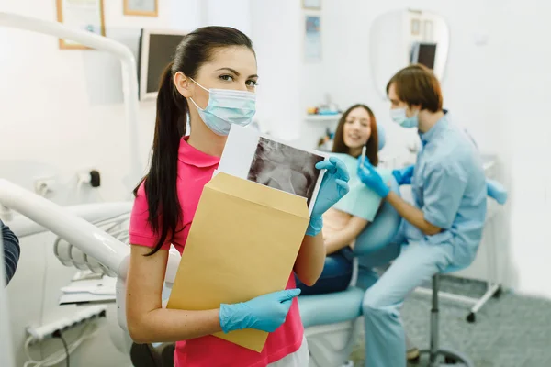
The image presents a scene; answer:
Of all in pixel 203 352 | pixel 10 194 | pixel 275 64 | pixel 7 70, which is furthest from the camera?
pixel 275 64

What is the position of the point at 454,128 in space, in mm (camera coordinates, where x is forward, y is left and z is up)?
(2184, -753, 230)

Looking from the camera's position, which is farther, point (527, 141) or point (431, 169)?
point (527, 141)

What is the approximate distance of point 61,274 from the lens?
2.28 metres

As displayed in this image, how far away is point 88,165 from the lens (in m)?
2.37

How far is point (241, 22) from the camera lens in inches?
135

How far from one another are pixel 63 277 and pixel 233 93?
5.38 ft

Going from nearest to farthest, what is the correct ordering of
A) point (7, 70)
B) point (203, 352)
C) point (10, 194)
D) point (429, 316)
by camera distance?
point (203, 352), point (10, 194), point (7, 70), point (429, 316)

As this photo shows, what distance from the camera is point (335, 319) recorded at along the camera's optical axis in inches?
74.1

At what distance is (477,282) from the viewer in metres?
3.38

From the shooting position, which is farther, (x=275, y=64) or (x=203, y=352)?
(x=275, y=64)

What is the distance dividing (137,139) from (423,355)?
1.70 m

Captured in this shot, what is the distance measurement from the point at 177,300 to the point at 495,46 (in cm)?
275

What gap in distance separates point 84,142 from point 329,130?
184 cm

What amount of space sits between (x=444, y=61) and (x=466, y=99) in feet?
0.91

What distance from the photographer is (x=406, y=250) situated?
2.22 metres

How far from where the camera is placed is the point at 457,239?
217 cm

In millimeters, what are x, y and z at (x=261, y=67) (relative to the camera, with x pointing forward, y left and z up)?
(3609, 99, 810)

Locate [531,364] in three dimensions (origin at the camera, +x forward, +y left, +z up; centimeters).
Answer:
(241, -119, -84)

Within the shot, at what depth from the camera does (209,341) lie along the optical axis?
1.05 meters

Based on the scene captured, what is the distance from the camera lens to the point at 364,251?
2.07 m

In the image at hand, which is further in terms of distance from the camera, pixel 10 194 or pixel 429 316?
pixel 429 316

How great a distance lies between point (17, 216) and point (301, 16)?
7.44ft
